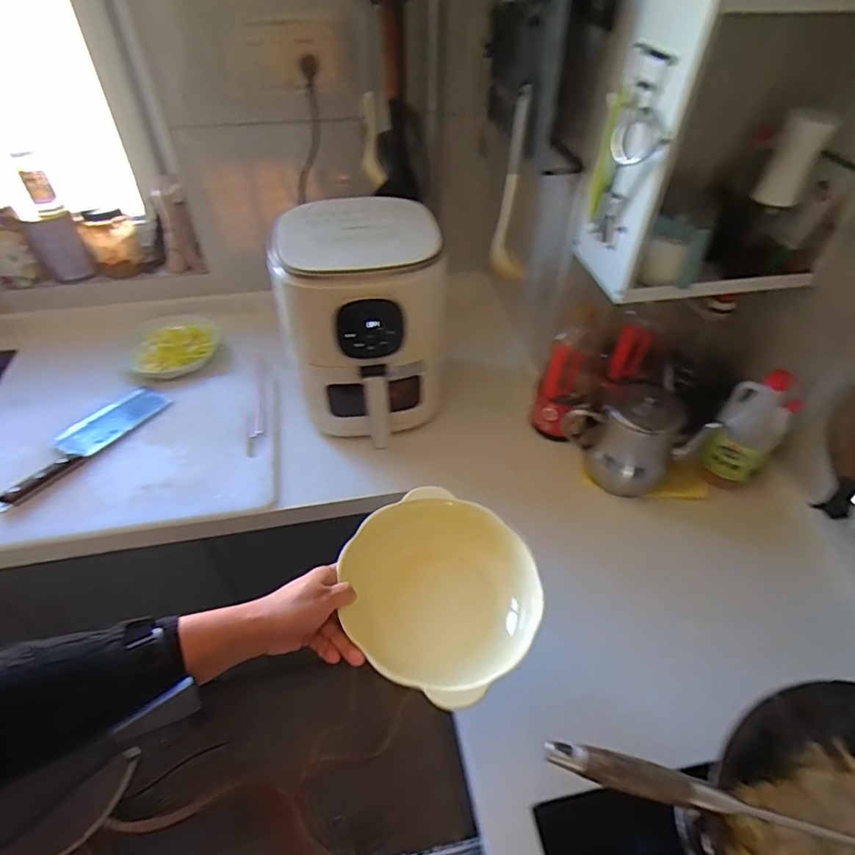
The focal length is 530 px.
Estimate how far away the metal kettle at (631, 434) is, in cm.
85.8
